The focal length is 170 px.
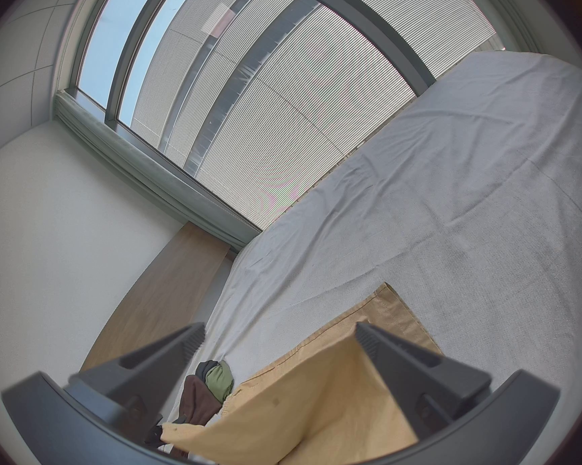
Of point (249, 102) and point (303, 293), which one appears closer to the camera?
point (303, 293)

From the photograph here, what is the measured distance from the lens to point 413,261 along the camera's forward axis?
25.1cm

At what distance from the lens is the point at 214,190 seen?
1165mm

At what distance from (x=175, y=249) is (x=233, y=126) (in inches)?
34.41

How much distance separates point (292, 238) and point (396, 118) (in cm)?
69.6

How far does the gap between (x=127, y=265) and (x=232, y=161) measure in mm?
942

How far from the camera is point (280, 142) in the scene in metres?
0.922

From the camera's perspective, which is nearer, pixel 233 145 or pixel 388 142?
pixel 388 142

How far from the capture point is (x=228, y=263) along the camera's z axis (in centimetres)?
126.4

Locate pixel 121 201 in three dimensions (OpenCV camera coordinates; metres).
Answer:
(-1.258, -0.240, 0.945)

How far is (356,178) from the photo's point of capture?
0.598 m

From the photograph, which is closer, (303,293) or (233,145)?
(303,293)

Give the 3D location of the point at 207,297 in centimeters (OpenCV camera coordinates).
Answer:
(-53.4, 42.0, 100.1)

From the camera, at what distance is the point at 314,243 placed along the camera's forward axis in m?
0.540

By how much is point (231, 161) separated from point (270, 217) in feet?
1.515

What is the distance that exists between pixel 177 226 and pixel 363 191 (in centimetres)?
129.9

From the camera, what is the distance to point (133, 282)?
30.47 inches

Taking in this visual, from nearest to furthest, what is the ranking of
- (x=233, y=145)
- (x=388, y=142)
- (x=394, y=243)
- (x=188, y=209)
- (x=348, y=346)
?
(x=348, y=346) < (x=394, y=243) < (x=388, y=142) < (x=233, y=145) < (x=188, y=209)

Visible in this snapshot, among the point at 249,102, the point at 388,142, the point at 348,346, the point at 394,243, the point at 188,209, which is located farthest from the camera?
the point at 188,209

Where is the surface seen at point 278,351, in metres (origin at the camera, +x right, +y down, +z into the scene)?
(-0.025, 0.275, 0.351)

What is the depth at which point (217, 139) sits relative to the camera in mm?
947

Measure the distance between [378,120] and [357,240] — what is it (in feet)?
2.593

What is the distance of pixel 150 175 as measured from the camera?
3.101 ft
